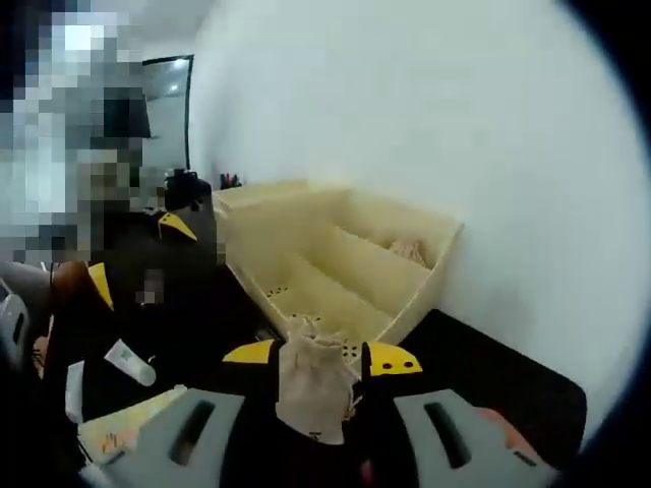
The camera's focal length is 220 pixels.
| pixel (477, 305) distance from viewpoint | 256mm |
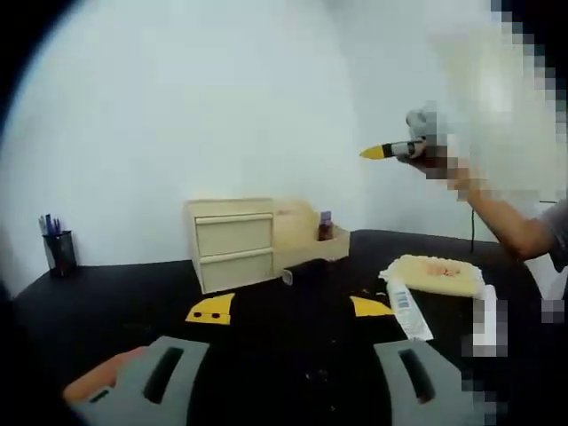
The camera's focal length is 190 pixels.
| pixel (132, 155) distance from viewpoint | 326mm |
